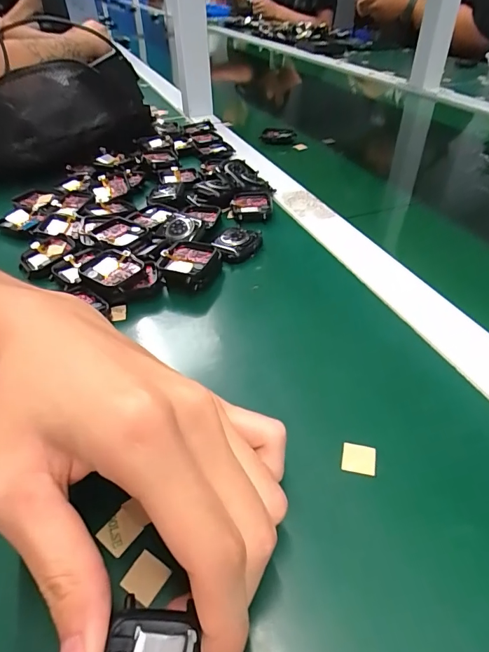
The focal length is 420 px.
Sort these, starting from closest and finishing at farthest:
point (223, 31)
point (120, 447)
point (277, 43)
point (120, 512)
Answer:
point (120, 447) → point (120, 512) → point (277, 43) → point (223, 31)

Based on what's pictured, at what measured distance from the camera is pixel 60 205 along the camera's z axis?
413mm

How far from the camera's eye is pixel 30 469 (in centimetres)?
14.2

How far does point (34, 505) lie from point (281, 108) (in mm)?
2373

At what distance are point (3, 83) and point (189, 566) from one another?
670mm

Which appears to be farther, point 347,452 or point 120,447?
point 347,452

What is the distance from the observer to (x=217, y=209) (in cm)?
38.7

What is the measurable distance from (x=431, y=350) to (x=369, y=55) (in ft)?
3.751

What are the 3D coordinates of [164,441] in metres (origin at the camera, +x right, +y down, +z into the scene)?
(-0.025, 0.036, 0.130)

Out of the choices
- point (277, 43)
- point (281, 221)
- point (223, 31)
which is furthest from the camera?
point (223, 31)

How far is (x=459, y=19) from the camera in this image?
1.031 meters

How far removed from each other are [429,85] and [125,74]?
535 mm

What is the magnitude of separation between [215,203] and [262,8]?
5.261ft

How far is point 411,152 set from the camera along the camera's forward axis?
865 millimetres

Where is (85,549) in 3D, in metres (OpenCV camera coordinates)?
(-0.052, 0.073, 0.136)

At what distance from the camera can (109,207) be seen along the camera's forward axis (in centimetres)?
40.7

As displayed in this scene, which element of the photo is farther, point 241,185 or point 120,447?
point 241,185

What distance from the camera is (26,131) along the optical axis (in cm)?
47.7

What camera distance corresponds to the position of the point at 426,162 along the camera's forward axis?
2.870 feet

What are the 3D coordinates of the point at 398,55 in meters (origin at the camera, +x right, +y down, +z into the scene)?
(0.405, -0.714, 1.095)

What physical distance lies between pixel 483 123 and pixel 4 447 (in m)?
0.841

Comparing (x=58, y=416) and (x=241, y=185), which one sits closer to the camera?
(x=58, y=416)

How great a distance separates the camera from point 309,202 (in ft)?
1.358
